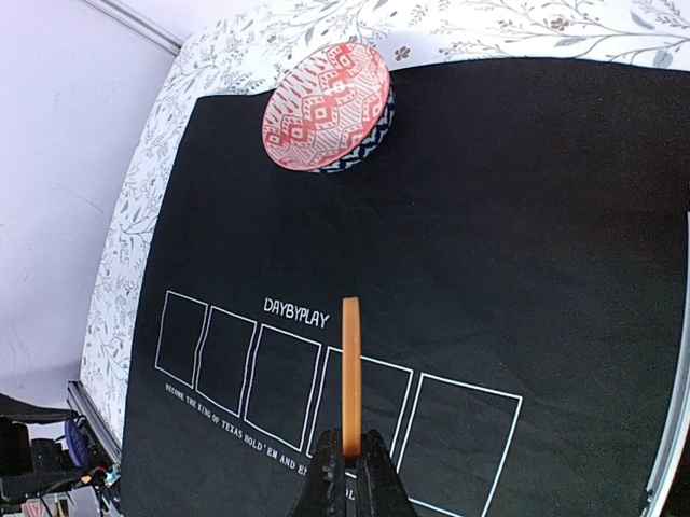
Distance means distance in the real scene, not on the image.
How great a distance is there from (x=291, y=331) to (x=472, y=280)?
154 millimetres

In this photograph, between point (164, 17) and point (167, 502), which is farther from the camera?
point (164, 17)

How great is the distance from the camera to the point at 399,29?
0.310 metres

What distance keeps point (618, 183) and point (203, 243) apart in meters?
0.385

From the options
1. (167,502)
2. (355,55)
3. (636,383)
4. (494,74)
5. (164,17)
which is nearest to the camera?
(636,383)

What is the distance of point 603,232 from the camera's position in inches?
7.55

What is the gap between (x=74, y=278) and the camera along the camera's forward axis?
57.9 cm

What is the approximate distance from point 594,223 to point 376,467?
0.676 ft

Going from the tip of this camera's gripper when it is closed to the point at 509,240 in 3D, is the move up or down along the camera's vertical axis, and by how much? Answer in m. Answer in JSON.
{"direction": "up", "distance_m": 0.063}

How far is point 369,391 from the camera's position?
0.256 meters

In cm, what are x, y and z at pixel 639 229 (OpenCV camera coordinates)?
(18.2, -1.6, 17.9)

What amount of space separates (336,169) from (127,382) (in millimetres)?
432

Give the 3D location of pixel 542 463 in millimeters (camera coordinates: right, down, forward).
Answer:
(122, 130, 182)

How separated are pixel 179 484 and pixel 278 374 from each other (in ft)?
0.733

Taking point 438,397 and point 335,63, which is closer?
point 438,397

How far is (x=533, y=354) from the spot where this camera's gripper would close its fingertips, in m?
0.158

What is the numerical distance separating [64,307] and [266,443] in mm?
558

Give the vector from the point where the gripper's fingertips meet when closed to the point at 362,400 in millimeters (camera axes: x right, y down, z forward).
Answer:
(10, 54, 163)

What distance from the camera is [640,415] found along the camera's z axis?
0.515 feet

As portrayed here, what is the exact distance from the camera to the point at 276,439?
0.288m

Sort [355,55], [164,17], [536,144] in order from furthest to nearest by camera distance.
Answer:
1. [164,17]
2. [355,55]
3. [536,144]

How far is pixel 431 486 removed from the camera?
0.706 ft

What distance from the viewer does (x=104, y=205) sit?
602mm

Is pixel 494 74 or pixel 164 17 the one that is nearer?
pixel 494 74

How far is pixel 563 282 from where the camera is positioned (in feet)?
0.660

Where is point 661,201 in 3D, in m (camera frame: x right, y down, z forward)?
(0.200, -0.035, 0.172)

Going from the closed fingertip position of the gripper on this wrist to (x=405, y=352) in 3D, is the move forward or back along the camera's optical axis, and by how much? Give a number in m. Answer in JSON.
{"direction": "forward", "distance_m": 0.154}
